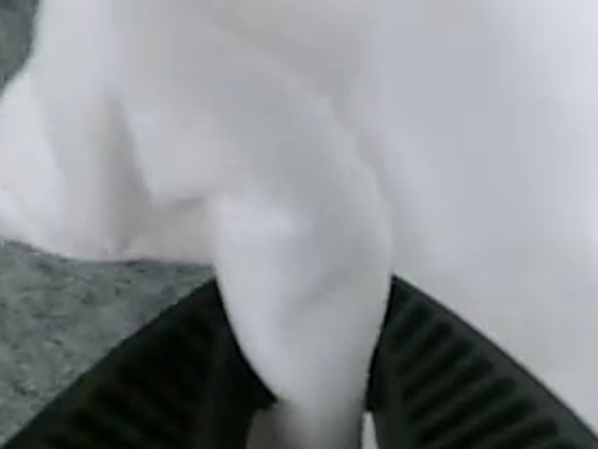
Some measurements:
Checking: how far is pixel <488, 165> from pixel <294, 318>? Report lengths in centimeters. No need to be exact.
4 cm
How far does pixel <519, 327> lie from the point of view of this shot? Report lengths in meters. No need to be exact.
0.15 m
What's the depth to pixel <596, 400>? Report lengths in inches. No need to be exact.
6 in
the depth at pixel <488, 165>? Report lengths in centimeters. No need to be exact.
14 cm
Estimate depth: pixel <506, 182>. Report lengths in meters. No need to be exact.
0.14 m
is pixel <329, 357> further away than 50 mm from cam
Yep
